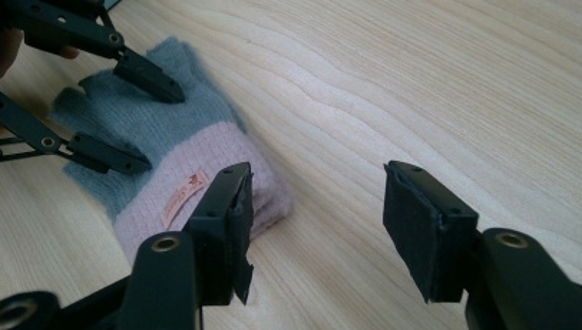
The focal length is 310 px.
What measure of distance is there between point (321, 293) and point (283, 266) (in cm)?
2.4

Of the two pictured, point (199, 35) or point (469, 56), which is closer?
point (469, 56)

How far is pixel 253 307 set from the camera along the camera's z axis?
0.524ft

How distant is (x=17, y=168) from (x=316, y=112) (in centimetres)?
20.8

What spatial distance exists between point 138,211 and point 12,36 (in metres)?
0.132

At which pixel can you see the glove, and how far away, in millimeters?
(175, 157), 172 millimeters

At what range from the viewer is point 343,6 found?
0.730ft

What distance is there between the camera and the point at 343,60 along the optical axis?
0.206 meters

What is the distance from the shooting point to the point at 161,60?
0.219 metres

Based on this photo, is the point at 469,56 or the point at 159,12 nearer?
the point at 469,56

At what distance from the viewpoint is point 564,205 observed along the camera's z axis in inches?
6.09

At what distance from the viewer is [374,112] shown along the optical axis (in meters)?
0.189

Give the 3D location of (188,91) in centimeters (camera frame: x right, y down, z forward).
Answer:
(-6.7, -4.9, 20.5)

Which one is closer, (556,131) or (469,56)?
(556,131)

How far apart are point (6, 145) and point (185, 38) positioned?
0.436ft

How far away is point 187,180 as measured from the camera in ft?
0.532

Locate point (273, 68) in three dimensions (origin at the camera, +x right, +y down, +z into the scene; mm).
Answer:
(-12, -66, 212)

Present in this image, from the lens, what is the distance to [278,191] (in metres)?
0.167
